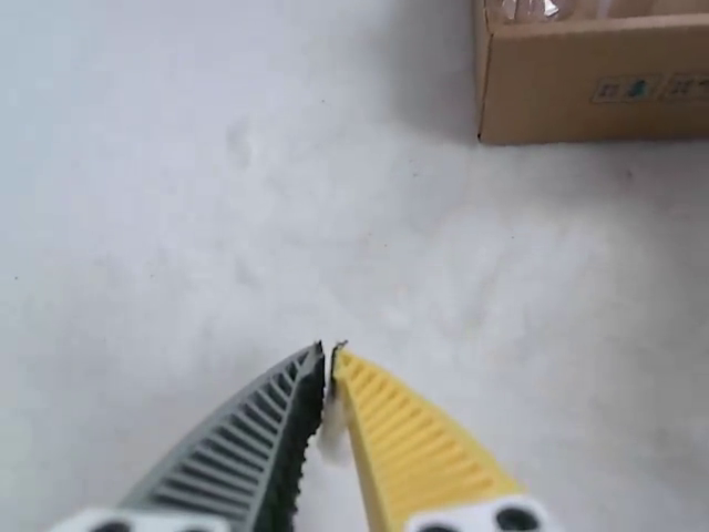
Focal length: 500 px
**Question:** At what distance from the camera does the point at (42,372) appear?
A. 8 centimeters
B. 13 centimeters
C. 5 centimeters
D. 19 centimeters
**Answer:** D. 19 centimeters

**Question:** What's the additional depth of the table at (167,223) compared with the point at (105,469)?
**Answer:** 4 centimeters

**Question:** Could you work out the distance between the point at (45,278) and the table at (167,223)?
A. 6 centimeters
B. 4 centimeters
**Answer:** A. 6 centimeters

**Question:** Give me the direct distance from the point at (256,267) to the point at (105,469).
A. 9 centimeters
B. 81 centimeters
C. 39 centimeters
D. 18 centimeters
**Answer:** A. 9 centimeters

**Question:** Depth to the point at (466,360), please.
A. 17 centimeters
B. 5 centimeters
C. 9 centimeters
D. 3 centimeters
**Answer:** A. 17 centimeters

